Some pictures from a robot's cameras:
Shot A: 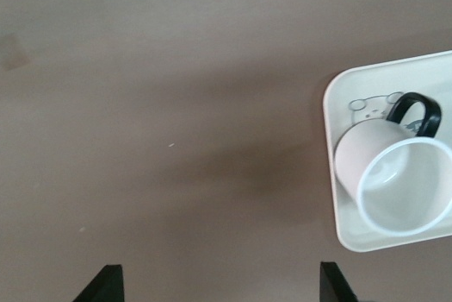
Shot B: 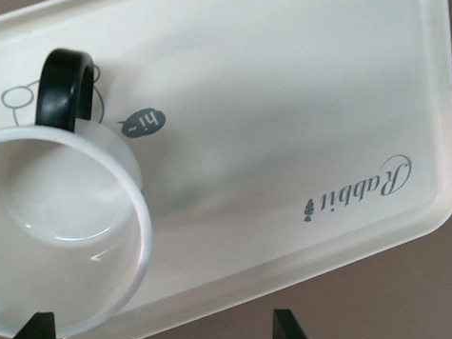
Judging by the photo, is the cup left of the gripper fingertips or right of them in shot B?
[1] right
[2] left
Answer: 2
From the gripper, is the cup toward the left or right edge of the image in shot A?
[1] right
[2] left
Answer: 1
